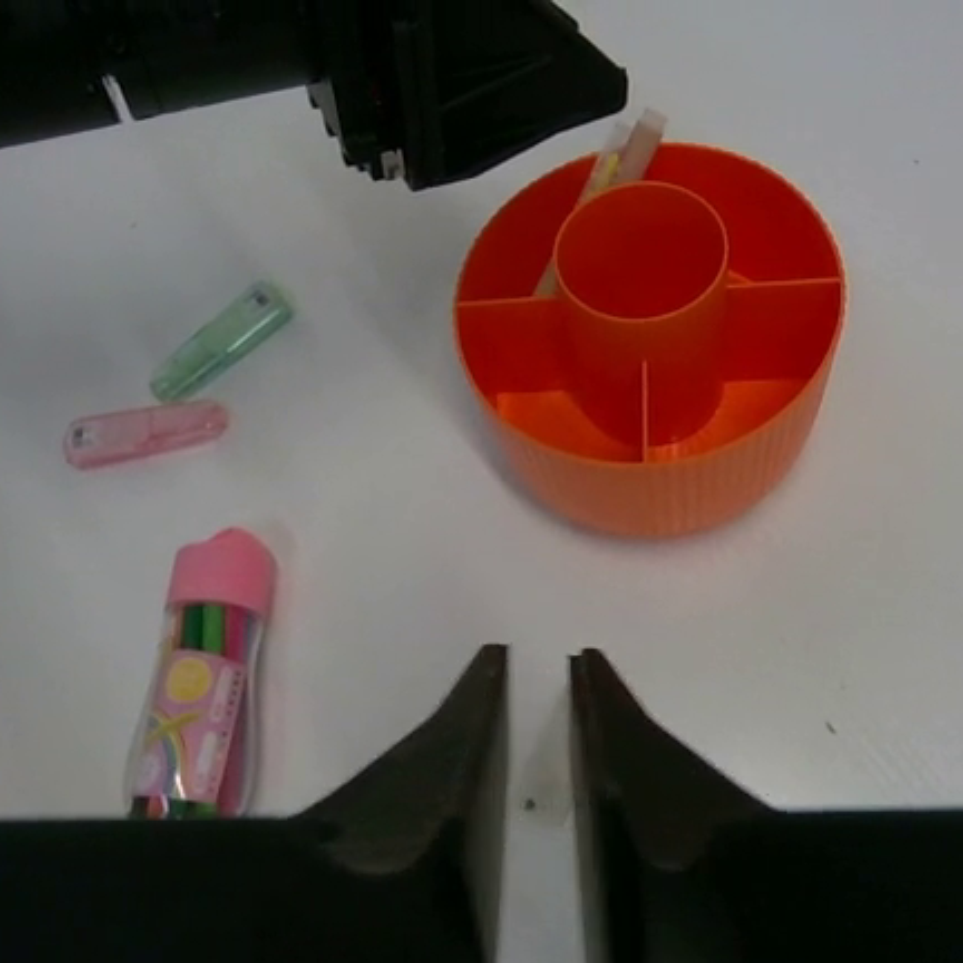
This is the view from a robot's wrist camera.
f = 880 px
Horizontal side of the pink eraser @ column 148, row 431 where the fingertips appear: right
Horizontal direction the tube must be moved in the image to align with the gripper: right.
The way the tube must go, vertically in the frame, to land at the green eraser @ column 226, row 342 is up.
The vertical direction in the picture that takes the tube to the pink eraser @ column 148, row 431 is up.
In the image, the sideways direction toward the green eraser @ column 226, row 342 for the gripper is left.
